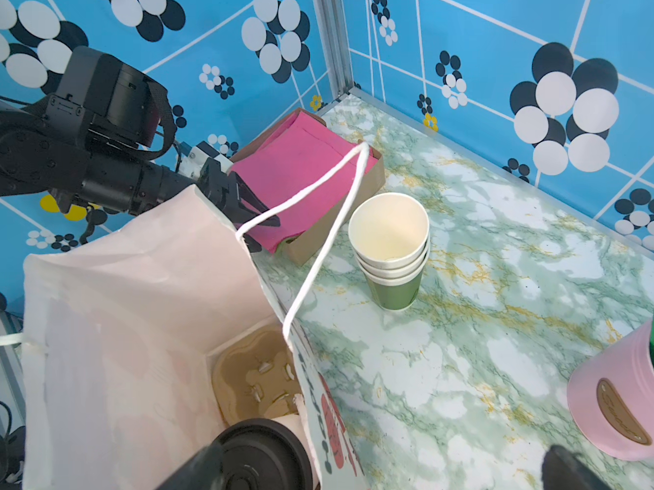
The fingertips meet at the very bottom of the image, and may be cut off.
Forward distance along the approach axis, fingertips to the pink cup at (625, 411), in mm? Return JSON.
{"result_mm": 149}
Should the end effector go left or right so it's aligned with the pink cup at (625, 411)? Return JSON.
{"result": "right"}
